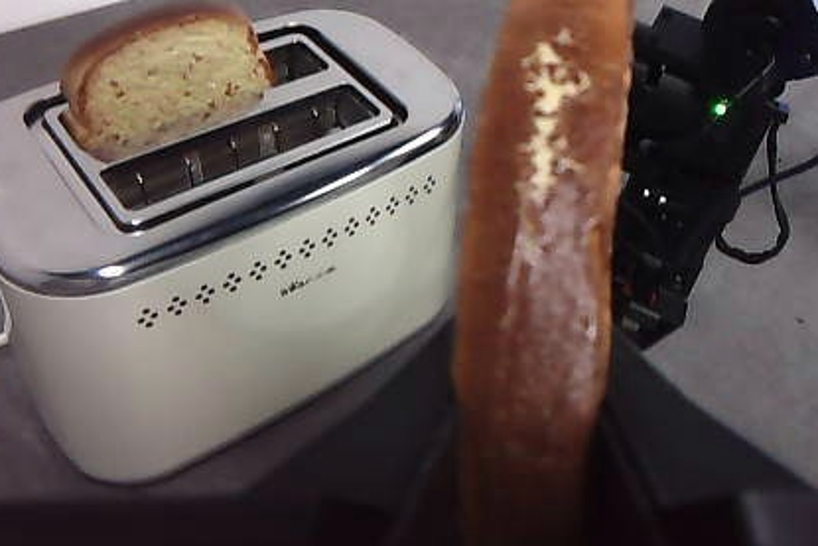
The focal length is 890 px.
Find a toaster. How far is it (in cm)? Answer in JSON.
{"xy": [192, 284], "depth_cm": 42.1}
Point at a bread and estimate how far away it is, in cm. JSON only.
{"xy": [180, 68], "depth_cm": 47.0}
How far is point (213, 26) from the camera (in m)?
0.473
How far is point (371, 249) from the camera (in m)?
0.493
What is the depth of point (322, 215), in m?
0.450
